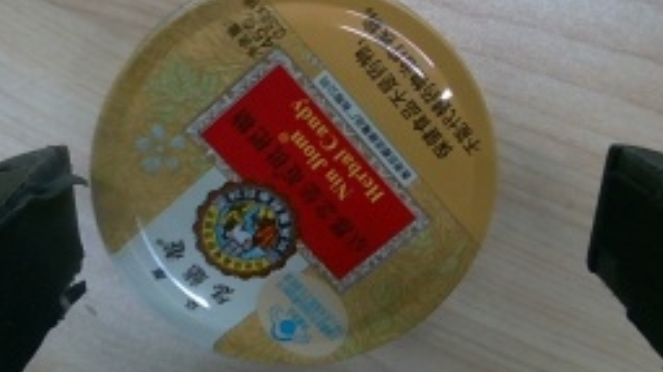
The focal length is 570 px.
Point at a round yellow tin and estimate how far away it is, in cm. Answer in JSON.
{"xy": [295, 170], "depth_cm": 9.6}
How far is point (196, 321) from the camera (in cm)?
10.2
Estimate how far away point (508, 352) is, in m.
0.133
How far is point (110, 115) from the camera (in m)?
0.093
